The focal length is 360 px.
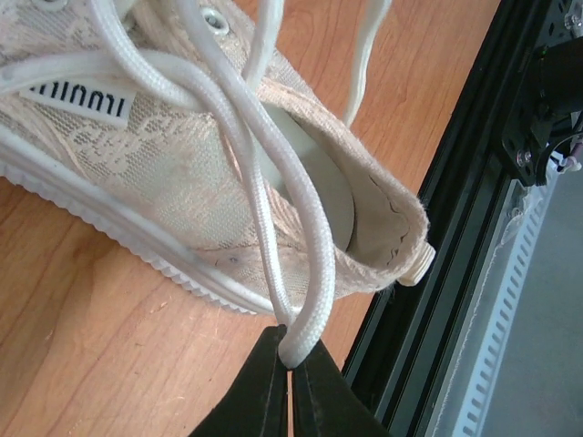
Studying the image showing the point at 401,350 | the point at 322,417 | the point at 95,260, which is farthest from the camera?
the point at 401,350

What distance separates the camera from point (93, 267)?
0.450ft

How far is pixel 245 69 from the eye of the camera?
81mm

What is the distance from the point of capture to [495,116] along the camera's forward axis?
300 mm

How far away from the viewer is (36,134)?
0.292ft

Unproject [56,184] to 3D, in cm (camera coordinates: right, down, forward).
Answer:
(-6.8, -1.0, 10.3)

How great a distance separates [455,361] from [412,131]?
175mm

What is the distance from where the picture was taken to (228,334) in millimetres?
167

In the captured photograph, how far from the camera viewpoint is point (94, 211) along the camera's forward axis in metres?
0.12

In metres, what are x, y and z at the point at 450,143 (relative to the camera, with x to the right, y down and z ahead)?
(0.124, -0.059, 0.271)

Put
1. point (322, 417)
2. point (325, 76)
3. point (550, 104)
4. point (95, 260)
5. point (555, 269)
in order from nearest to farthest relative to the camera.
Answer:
point (322, 417), point (95, 260), point (325, 76), point (550, 104), point (555, 269)

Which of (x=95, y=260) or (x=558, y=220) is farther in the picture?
(x=558, y=220)

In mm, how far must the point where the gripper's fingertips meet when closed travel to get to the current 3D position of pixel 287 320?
8

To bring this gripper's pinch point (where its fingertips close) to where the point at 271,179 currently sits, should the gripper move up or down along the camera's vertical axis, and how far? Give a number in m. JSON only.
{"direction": "up", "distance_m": 0.046}

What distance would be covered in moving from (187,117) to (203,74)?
18 mm

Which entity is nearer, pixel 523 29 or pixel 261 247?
pixel 261 247

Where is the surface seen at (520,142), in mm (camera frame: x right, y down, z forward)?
(202, -68, 306)

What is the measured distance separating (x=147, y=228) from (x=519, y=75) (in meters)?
0.35

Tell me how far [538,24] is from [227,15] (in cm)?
37.3

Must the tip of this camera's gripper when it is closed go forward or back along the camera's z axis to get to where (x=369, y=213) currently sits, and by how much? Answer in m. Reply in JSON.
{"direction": "forward", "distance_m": 0.036}

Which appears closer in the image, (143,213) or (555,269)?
(143,213)

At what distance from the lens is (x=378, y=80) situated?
225 millimetres

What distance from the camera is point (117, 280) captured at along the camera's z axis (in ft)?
0.47

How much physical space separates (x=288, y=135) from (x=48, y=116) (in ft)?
0.22

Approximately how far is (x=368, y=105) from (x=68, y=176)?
175mm

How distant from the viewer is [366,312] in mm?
216

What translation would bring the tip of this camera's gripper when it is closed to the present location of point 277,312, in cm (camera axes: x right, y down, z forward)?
(-0.4, -0.9, 0.2)
